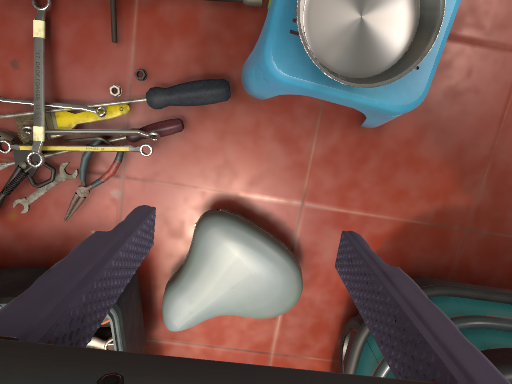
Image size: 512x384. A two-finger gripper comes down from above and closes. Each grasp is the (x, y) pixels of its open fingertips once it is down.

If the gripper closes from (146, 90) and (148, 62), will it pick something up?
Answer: No

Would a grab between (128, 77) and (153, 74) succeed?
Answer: Yes

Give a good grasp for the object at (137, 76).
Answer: [[138, 87], [143, 61]]

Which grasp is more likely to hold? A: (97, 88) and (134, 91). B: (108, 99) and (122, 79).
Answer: A

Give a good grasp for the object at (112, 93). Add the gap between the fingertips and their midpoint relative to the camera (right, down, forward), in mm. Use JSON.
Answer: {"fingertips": [[103, 90], [128, 91]], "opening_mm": 39, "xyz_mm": [-216, -156, 539]}

